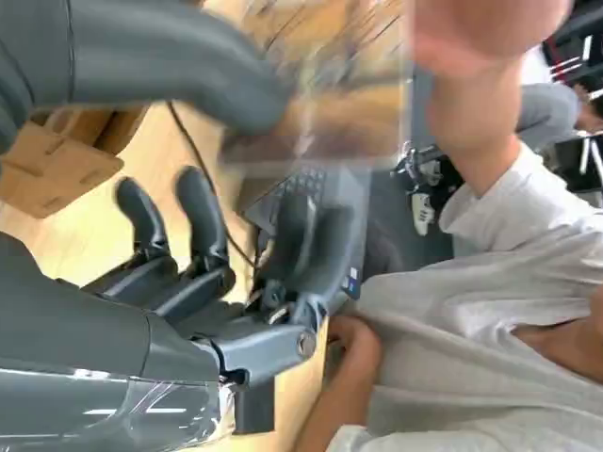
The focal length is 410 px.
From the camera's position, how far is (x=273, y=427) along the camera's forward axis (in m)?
0.433

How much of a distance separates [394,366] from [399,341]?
0.039m

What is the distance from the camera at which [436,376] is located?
19.74 inches

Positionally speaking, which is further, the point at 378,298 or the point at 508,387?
the point at 378,298

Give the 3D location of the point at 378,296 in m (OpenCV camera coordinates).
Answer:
(0.115, 0.107, 0.625)

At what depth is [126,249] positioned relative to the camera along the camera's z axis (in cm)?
36.5

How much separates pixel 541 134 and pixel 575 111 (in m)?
0.151

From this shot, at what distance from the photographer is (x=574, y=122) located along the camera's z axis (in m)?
1.852

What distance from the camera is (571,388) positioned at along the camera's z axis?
0.422 m

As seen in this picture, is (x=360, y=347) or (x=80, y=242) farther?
(x=360, y=347)

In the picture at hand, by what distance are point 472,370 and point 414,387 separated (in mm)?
72

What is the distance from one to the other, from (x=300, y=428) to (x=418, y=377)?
16.1 centimetres

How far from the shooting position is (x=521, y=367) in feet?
1.489

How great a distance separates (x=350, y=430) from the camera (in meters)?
0.435

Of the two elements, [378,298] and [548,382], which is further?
[378,298]

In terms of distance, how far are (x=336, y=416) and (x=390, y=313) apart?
185 mm

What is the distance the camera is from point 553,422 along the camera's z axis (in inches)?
15.96

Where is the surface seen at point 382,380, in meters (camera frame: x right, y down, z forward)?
(0.105, 0.203, 0.539)

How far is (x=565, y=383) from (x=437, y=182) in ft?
8.723

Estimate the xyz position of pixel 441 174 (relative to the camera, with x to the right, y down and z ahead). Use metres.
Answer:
(0.976, -0.361, 2.925)

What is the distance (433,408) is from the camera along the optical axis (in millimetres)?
475
